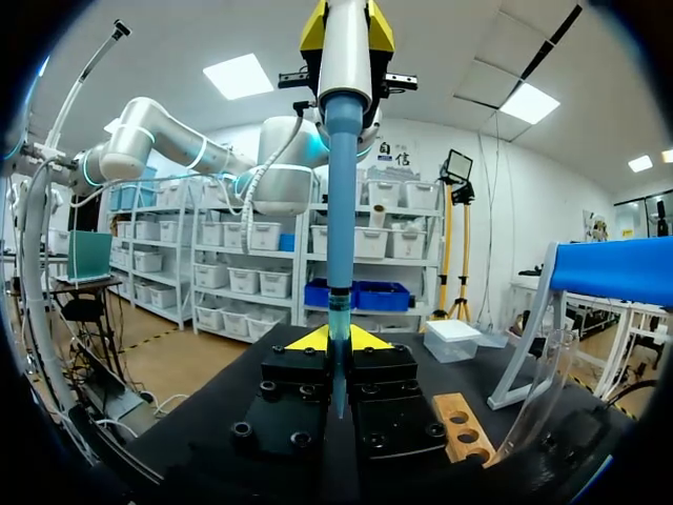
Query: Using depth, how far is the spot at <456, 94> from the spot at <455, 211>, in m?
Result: 1.30
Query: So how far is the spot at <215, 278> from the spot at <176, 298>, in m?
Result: 1.12
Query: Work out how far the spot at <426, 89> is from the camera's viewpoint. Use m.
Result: 1.71
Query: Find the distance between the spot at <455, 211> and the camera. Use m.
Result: 2.19
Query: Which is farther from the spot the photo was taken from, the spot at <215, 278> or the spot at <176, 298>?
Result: spot at <176, 298>
